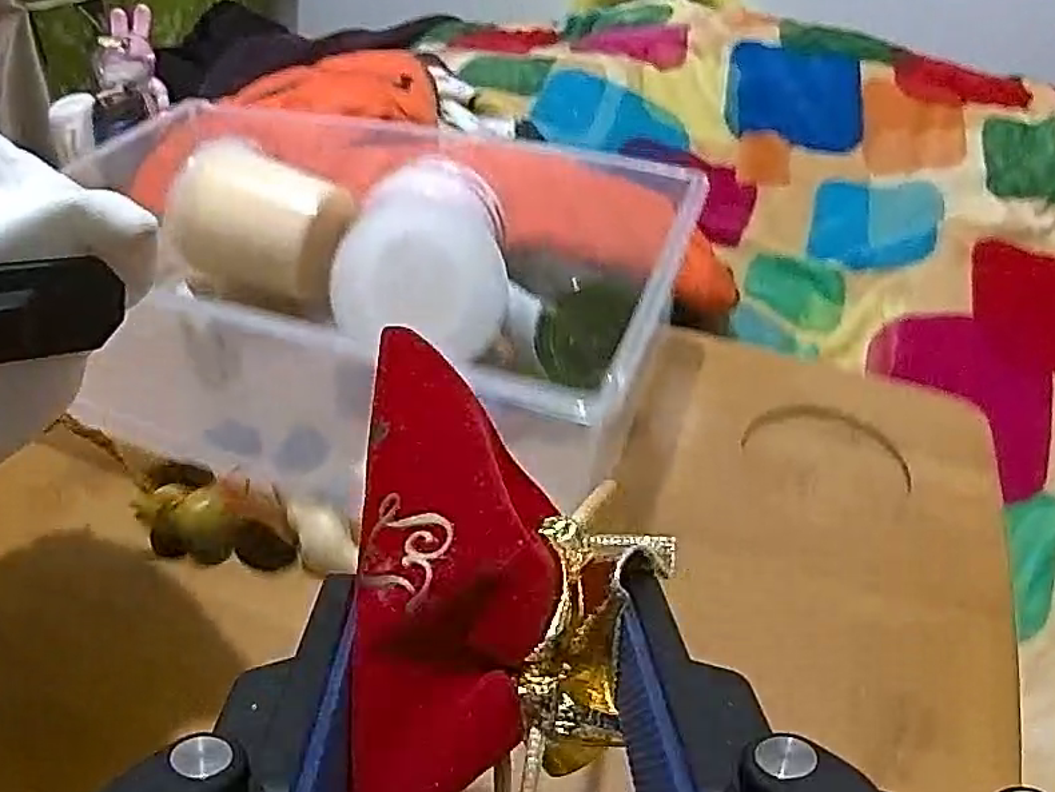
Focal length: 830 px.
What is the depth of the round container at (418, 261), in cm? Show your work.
True span: about 6.2 cm
Opposite edges: (341, 240), (505, 271)
Span in the image = sqrt((505 - 341)^2 + (271 - 240)^2) = 167 px
Distance = focal length * true span / span in the image = 830 * 6.2 / 167 = 30.8 cm
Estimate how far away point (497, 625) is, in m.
0.105
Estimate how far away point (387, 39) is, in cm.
100.9
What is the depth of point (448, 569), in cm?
10.6
